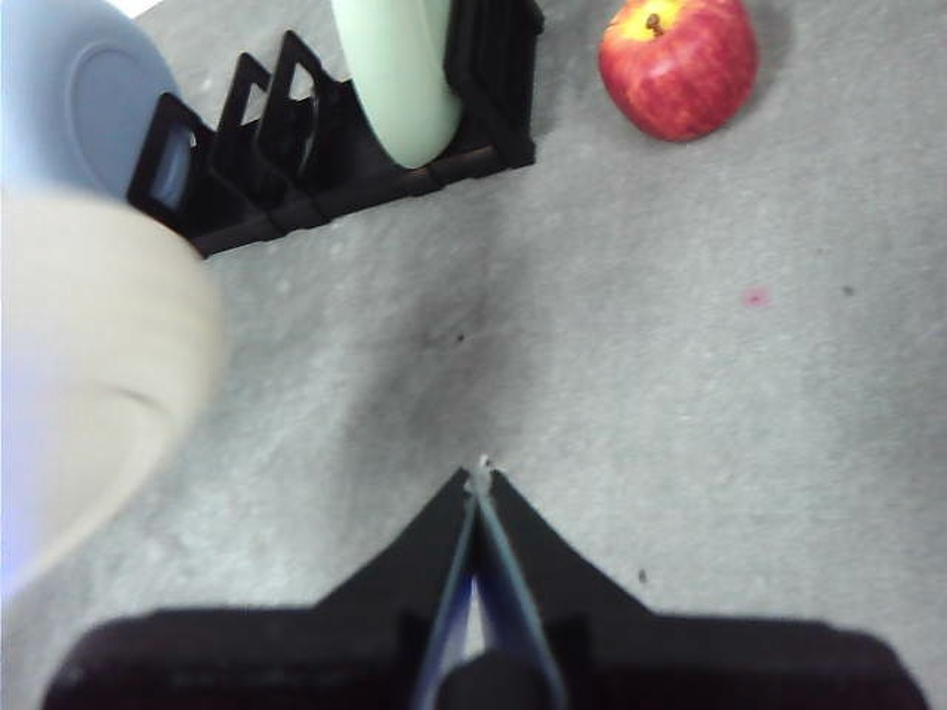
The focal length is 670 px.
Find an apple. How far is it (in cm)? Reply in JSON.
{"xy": [679, 62], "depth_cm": 30.6}
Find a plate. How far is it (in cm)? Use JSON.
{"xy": [74, 385], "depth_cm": 21.5}
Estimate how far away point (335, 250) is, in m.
0.478
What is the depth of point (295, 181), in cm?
46.8
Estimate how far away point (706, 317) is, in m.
0.316
